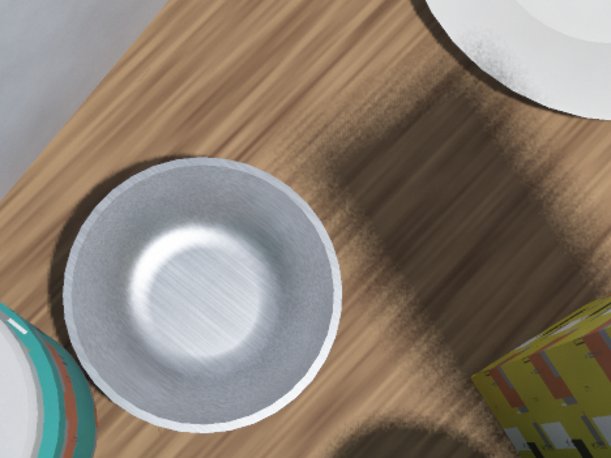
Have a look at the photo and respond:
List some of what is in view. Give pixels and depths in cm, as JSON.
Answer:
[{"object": "bowl", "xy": [203, 295], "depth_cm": 43.9}]

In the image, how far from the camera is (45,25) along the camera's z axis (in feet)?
1.215

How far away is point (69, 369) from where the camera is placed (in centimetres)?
38.1

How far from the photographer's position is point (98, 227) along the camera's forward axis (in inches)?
16.55

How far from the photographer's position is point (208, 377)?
1.414 feet

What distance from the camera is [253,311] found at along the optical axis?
0.439 m

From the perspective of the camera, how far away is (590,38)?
0.470m

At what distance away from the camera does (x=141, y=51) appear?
0.461 meters

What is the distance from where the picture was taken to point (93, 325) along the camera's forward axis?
420mm
